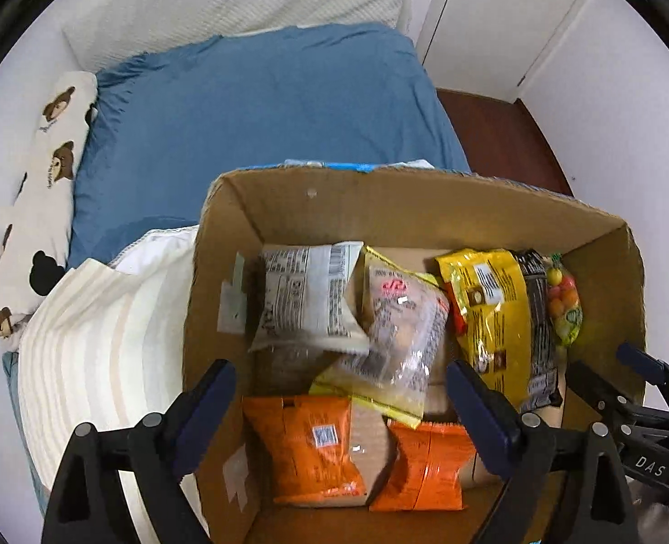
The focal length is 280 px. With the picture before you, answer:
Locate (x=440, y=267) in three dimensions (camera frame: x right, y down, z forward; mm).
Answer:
(84, -4, 211)

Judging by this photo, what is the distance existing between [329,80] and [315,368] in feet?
2.886

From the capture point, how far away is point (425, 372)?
17.2 cm

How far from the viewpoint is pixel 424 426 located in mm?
184

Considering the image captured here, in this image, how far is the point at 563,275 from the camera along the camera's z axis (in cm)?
20.0

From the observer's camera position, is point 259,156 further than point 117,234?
Yes

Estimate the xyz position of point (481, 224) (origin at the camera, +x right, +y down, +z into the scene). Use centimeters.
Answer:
(10.4, -3.4, 17.8)

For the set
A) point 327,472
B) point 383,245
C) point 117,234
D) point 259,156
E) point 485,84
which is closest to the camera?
point 327,472

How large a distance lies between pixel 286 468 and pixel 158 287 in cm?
19.5

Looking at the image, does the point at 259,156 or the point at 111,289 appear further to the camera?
the point at 259,156

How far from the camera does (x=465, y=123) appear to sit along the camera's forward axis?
4.402 feet

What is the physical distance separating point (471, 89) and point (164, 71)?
1737 millimetres

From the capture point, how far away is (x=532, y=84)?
1.209 meters

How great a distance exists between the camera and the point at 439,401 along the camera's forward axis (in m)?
0.206

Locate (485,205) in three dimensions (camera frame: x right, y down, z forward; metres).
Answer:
(0.094, -0.043, 0.155)

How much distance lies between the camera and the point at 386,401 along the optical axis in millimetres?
170

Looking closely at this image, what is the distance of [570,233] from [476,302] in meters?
0.110

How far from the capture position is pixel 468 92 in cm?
141.8

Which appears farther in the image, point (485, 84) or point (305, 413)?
point (485, 84)

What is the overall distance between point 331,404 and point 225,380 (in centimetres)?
9.9

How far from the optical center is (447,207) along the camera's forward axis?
16.3cm

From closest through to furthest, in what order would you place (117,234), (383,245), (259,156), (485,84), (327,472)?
(327,472), (383,245), (117,234), (259,156), (485,84)

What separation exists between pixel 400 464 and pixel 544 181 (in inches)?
70.59
